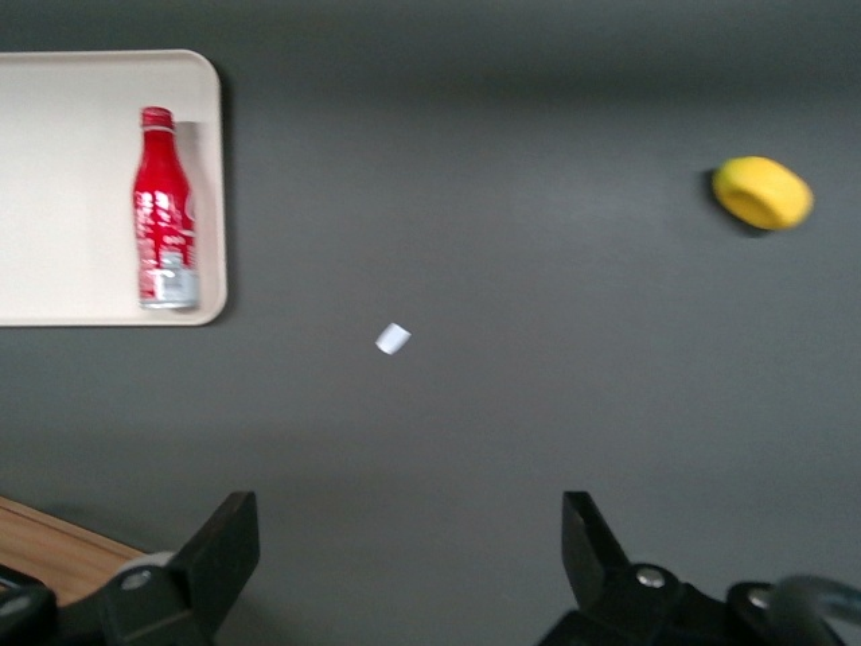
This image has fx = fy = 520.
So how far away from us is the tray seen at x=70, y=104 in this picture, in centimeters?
52 cm

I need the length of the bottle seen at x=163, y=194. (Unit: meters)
0.19 m

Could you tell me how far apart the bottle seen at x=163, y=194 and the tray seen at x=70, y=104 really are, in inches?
6 in

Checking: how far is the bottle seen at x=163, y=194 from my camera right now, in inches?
19 in

